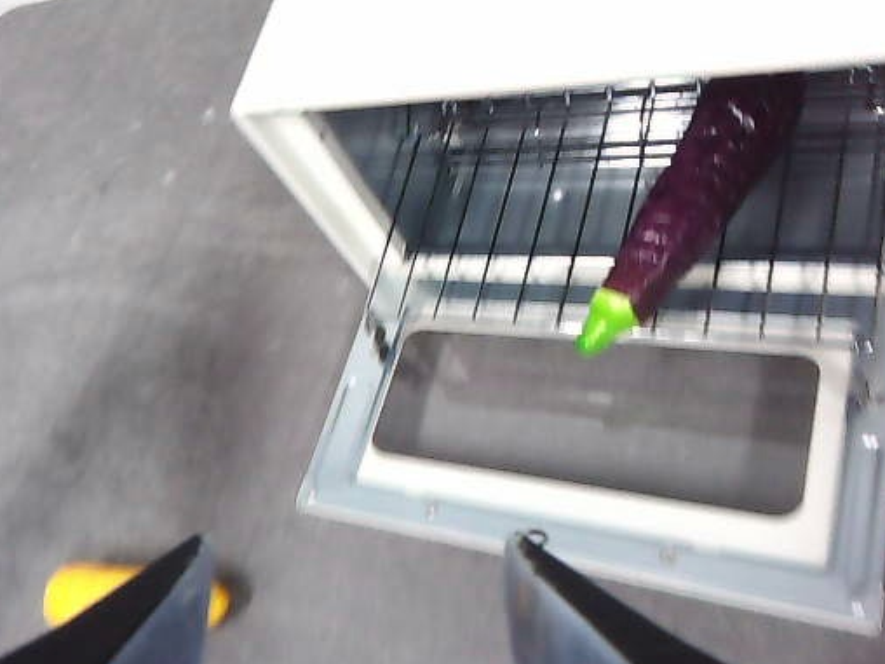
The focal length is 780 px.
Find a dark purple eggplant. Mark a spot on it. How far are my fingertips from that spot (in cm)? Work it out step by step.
Where the fingertips would meet: at (363, 553), depth ≈ 13.4 cm
Dark purple eggplant: at (699, 189), depth ≈ 34.6 cm
Forward = object depth - fingertip depth = 34.6 - 13.4 = 21.2 cm
Right of the fingertips ≈ 14.7 cm
Down from the fingertips ≈ -11.9 cm
Distance = √(forward² + right² + down²) = √(21.2² + 14.7² + (-11.9)²) = 28.4 cm
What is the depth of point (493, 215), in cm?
51.0
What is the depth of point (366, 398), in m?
0.47
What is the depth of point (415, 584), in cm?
45.0
